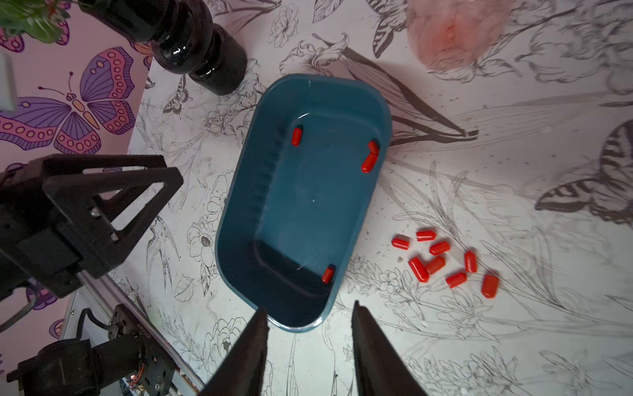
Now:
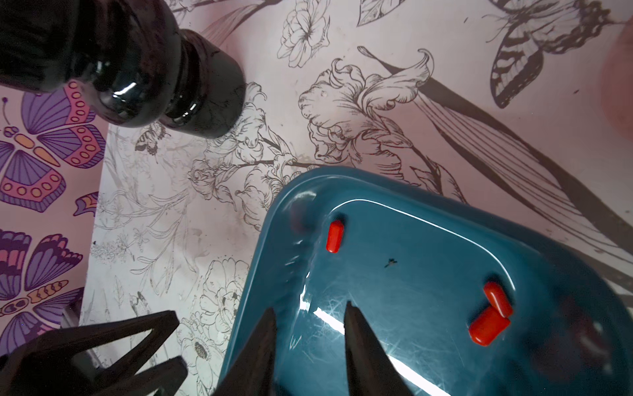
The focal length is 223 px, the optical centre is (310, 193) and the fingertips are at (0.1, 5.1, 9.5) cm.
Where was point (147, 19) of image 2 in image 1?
[197, 12]
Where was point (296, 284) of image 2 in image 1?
[272, 169]
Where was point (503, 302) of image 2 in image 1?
[376, 149]
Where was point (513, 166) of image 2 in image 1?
[382, 85]
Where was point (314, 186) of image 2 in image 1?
[285, 89]
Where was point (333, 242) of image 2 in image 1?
[296, 139]
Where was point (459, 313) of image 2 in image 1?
[358, 162]
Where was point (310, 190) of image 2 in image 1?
[283, 91]
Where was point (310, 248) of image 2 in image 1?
[281, 146]
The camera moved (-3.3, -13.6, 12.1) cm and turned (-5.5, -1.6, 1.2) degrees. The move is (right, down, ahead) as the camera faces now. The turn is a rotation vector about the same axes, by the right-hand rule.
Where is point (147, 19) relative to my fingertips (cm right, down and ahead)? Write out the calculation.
Same point in image 1: (197, 12)
Lens distortion: small
Without the rotation = (197, 12) rotated by (5.5, 1.6, -1.2) degrees = (191, -21)
Shift in x = 191 - 147 = 44 px
Pixels from centre = 191 - 310 = -119 px
Depth = (focal length * move right - pixels from centre * move ahead) / shift = (223 * (-3.3) - (-119) * 12.1) / 44 = (-735.9 - (-1439.9)) / 44 = 704 / 44 = 16.0 cm
Right of the camera ~ -11.8 cm
Down from the camera ~ -11.7 cm
Offset = (right, down, depth) - fingertips = (-11.8, -11.7, 16.0) - (0.1, 5.1, 9.5) = (-11.9, -16.8, 6.5) cm
Between the fingers? no
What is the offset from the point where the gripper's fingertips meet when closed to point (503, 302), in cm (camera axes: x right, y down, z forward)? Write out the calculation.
Same point in image 1: (376, 149)
Lens distortion: small
Without the rotation = (376, 149) rotated by (5.5, 1.6, -1.2) degrees = (383, 124)
Shift in y = 124 - 302 = -178 px
Pixels from centre = 124 - 193 = -69 px
Depth = (focal length * move down - pixels from centre * move ahead) / shift = (223 * (-13.6) - (-69) * 12.1) / (-178) = (-3032.8 - (-834.9)) / (-178) = -2197.9 / (-178) = 12.3 cm
Right of the camera ~ 10.7 cm
Down from the camera ~ 5.6 cm
Offset = (right, down, depth) - fingertips = (10.7, 5.6, 12.3) - (0.1, 5.1, 9.5) = (10.6, 0.5, 2.8) cm
Between the fingers? no
